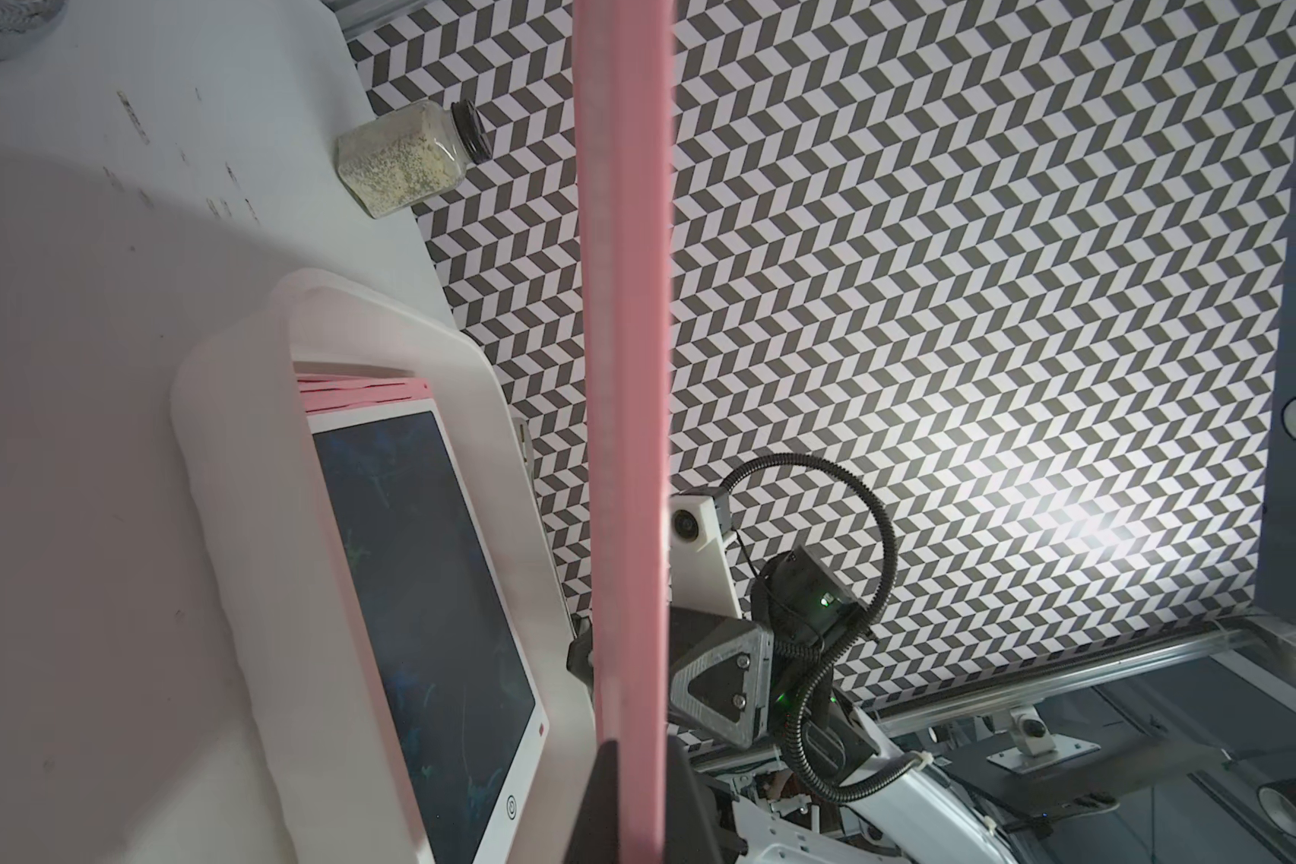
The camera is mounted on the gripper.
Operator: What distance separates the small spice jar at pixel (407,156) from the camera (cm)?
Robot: 40.3cm
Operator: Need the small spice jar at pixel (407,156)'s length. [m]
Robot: 0.122m
